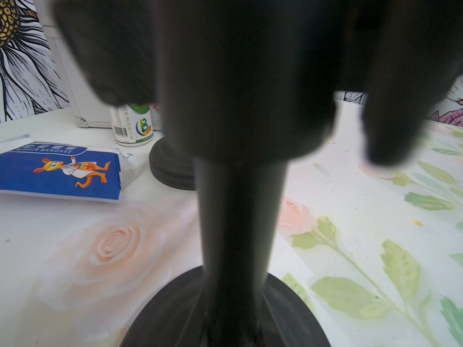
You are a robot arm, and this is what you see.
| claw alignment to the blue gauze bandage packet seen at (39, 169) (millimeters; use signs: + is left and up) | 168, 14 |
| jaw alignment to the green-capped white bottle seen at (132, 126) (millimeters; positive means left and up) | 131, 22 |
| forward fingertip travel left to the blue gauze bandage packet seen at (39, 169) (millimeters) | 101 |
